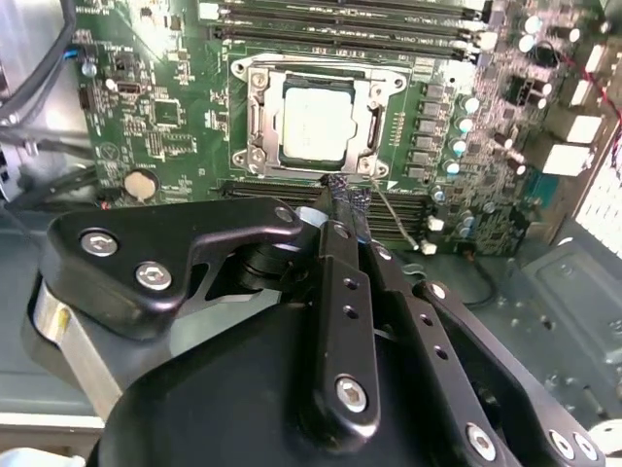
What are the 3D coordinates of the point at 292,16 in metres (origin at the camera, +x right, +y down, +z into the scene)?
(-0.009, -0.116, 0.206)

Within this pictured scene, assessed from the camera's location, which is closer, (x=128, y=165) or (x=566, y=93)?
(x=566, y=93)

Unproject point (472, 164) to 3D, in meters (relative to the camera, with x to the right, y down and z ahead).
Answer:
(0.109, -0.044, 0.255)

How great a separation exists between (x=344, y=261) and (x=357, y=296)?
0.054 ft

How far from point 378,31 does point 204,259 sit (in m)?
0.18

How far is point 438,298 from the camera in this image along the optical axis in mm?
111

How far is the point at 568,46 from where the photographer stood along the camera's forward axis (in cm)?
21.7

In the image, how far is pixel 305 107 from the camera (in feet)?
0.75

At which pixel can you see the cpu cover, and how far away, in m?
[362,88], 0.223 m

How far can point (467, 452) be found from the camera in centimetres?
6.0

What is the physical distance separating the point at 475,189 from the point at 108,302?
25.2 centimetres

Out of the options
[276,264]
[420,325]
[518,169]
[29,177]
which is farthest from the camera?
[29,177]

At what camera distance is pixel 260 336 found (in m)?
0.07

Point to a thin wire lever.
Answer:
[397, 219]

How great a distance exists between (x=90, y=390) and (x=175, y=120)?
20.2cm

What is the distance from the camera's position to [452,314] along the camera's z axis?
0.349ft

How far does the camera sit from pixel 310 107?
0.746ft

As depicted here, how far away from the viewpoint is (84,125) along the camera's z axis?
0.26 m

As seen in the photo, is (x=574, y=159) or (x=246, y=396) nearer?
(x=246, y=396)
